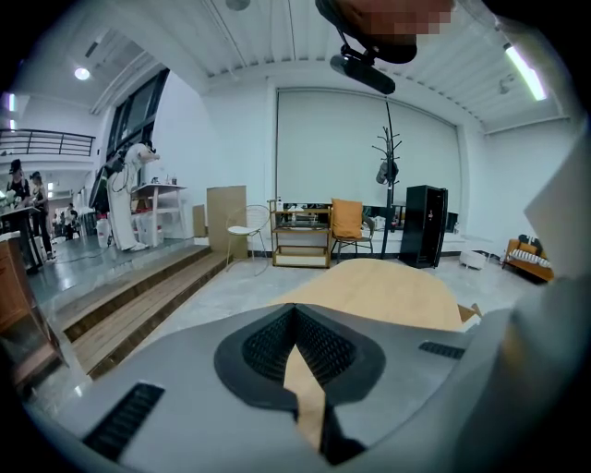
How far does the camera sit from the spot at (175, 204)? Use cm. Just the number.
167.7
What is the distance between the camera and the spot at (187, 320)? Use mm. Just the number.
720
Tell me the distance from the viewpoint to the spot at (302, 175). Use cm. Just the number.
182.0
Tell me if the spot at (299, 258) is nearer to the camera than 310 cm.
yes
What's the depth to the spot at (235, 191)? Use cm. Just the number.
171.1
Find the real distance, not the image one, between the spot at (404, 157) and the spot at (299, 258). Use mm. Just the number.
2175
